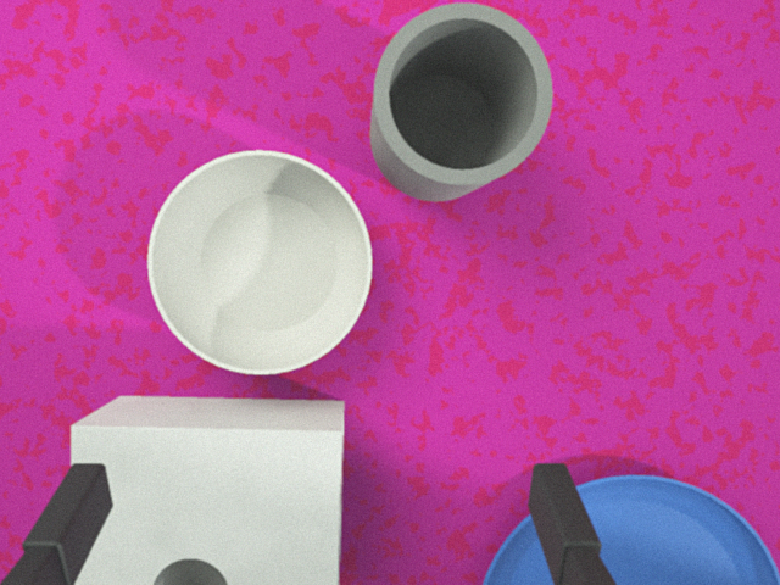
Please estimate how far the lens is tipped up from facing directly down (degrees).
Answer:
Approximately 5 deg
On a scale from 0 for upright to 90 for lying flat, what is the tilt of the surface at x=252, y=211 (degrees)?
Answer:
Approximately 90 deg
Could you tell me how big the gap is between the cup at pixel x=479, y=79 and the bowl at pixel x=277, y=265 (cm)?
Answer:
Approximately 1.8 cm
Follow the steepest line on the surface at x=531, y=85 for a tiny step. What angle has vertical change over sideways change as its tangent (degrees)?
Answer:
Approximately 88 deg
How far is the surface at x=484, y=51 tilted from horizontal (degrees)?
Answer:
Approximately 90 deg
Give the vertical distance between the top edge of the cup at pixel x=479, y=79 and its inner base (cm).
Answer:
Approximately 6.1 cm
